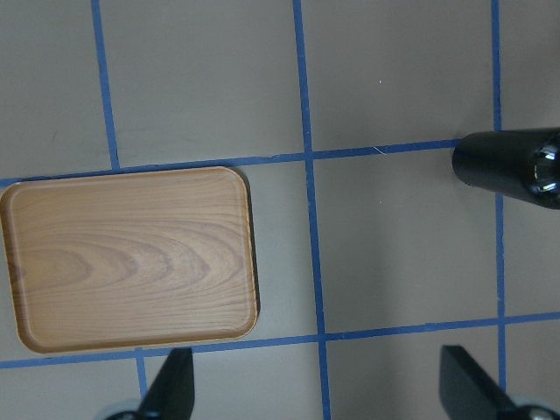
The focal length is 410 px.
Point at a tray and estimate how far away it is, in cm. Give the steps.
Position in the image: (133, 260)
Edges: (8, 269), (251, 251)
Size in pixels = √((251 − 8)² + (269 − 251)²) = 244 px
Real size ≈ 31.1 cm
Depth = focal length × real size / size in pixels = 410 × 31.1 / 244 = 52.3 cm
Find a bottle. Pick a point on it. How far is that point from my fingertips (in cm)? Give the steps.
Where the fingertips would meet: pixel (313, 357), depth ≈ 16.0 cm
Bottle: pixel (514, 164), depth ≈ 37.2 cm
Forward = object depth − fingertip depth = 37.2 − 16.0 = 21.2 cm
Right of the fingertips ≈ 20.0 cm
Down from the fingertips ≈ -10.1 cm
Straight-line distance = √(forward² + right² + down²) = √(21.2² + 20.0² + (-10.1)²) = 30.8 cm
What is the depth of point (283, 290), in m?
0.53
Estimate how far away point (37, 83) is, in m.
0.50
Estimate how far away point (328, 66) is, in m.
0.50
